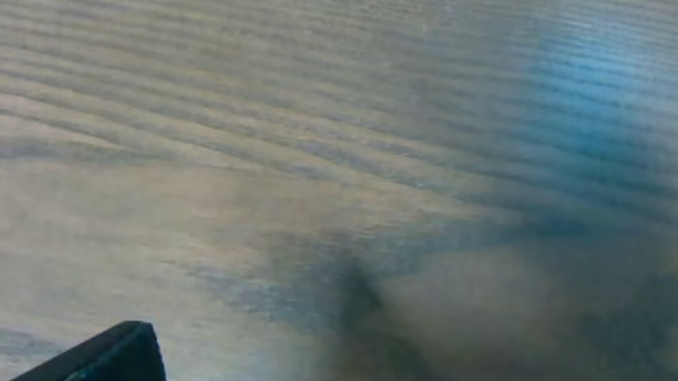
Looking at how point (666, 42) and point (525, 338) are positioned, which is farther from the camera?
point (666, 42)

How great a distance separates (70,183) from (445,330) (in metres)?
0.136

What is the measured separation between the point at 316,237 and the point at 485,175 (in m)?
0.059

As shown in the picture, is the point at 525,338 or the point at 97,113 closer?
the point at 525,338

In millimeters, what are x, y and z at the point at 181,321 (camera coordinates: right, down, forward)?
(-47, 40, 193)

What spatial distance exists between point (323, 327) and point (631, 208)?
0.105 m

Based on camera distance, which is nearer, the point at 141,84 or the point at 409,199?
the point at 409,199

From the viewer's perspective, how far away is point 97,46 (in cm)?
23.6

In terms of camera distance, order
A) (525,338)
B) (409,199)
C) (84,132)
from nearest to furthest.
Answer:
(525,338) → (409,199) → (84,132)

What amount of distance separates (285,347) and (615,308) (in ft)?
0.330

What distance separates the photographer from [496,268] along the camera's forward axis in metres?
0.183

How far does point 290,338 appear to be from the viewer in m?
0.186

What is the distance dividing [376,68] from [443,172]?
0.048 m

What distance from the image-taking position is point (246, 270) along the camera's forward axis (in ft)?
0.642

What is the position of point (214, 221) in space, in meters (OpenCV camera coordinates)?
(-0.040, 0.010, 0.203)

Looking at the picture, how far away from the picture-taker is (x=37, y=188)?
0.713ft

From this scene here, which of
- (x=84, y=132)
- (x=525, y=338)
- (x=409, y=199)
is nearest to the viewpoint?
(x=525, y=338)

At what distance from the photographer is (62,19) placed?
243 millimetres

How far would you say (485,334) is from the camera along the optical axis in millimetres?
177

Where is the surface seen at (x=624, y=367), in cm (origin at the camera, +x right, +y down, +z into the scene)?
(8.4, 5.2, 16.7)

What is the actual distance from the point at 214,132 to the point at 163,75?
0.107 ft

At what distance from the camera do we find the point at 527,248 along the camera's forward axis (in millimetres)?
184

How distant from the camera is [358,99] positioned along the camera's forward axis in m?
0.211
